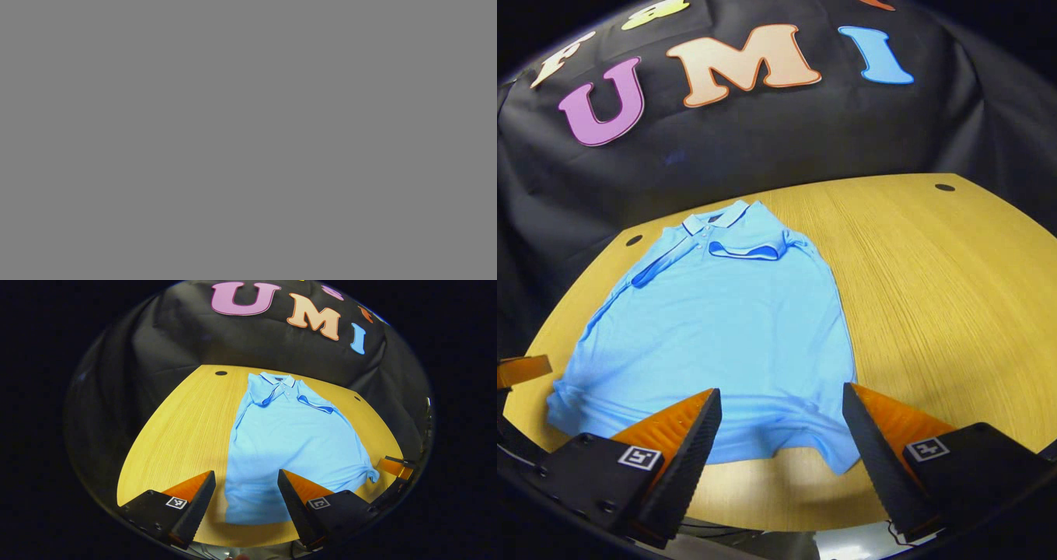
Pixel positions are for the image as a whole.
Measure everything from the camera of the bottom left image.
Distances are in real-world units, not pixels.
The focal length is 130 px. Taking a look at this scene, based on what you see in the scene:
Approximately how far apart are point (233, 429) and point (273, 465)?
114 mm

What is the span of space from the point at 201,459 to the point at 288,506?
167 mm

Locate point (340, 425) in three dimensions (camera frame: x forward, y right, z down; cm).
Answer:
(32.2, 29.5, 0.9)

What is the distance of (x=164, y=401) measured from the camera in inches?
11.91

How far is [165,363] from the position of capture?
0.457 metres

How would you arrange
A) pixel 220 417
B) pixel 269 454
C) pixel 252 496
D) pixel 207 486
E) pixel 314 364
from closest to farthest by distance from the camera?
pixel 207 486 < pixel 252 496 < pixel 269 454 < pixel 220 417 < pixel 314 364

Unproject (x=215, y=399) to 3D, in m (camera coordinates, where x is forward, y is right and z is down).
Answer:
(0.337, -0.093, -0.075)

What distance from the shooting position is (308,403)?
383 millimetres

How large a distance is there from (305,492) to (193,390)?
15.87 inches

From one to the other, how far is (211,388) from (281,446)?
0.299 meters

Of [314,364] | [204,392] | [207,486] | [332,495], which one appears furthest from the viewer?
[314,364]

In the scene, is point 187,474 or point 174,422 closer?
point 187,474

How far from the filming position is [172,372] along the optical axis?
51.0cm

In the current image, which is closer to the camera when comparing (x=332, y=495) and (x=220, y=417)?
(x=332, y=495)

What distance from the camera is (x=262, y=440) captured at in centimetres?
25.0

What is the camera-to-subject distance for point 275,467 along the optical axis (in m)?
0.208

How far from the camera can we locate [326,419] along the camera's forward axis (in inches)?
13.13

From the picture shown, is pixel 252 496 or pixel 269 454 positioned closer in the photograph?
pixel 252 496

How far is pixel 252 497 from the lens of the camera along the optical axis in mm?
162

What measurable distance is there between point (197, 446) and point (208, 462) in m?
0.043

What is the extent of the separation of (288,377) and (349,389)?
0.573 metres

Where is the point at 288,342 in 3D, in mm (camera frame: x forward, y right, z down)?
(464, 197, -448)

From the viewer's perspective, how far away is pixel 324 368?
549 millimetres
